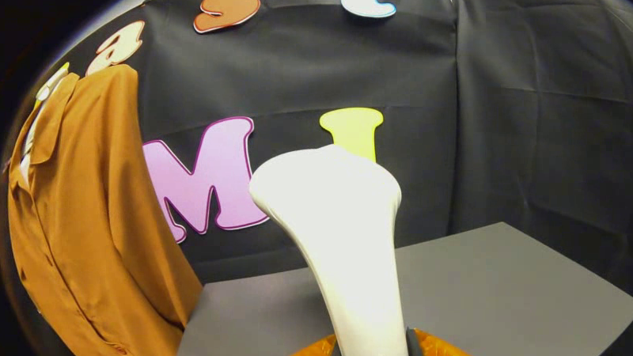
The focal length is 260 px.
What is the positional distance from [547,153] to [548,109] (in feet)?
0.518

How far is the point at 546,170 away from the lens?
21.02 inches

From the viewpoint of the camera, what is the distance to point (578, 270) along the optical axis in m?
0.177

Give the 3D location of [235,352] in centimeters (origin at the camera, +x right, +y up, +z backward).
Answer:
(-9.9, -19.4, -20.1)

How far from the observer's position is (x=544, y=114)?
51.6 cm

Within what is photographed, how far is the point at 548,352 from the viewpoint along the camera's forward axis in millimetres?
97

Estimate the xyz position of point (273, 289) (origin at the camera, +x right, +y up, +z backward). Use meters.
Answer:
(-0.063, -0.160, -0.305)

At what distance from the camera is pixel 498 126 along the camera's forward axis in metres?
0.669

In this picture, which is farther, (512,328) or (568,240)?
(568,240)

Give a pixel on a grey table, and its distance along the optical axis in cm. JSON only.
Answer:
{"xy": [514, 293], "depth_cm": 18.9}

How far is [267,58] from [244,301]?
648 mm

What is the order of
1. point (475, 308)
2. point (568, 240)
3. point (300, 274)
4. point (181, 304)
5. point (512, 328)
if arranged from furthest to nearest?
1. point (568, 240)
2. point (300, 274)
3. point (181, 304)
4. point (475, 308)
5. point (512, 328)

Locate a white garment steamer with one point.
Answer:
(348, 246)

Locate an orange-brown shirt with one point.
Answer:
(91, 246)

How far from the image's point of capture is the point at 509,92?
0.610 meters

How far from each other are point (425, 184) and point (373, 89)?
390 mm

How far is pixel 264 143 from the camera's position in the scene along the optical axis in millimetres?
670

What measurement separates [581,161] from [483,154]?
34.7 cm

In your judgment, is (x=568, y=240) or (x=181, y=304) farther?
(x=568, y=240)

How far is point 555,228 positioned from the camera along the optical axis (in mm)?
504
